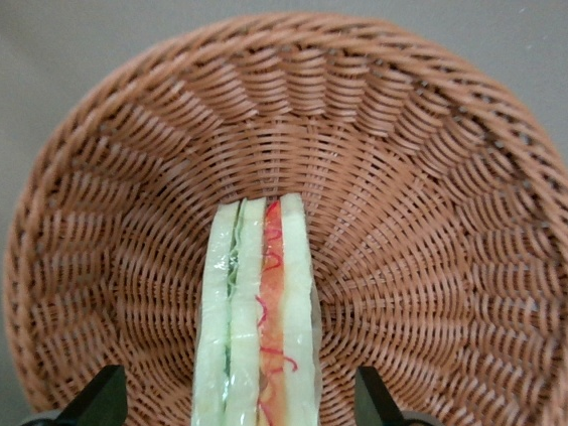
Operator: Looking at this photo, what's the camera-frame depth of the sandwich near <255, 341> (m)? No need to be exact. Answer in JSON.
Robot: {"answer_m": 0.16}
